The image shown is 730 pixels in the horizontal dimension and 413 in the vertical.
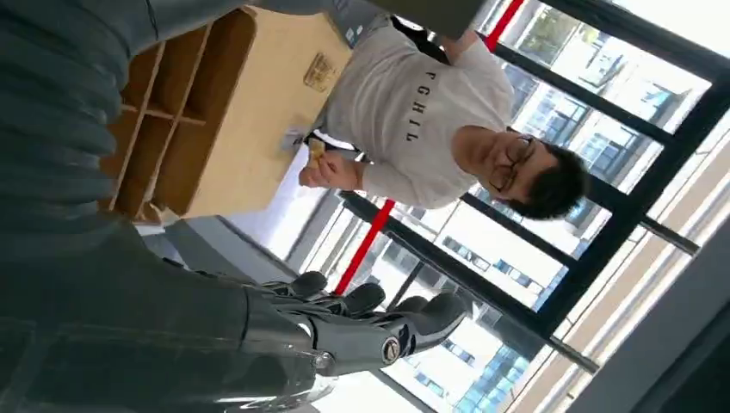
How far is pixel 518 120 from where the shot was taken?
134.91 inches

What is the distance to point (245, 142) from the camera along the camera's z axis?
0.622m
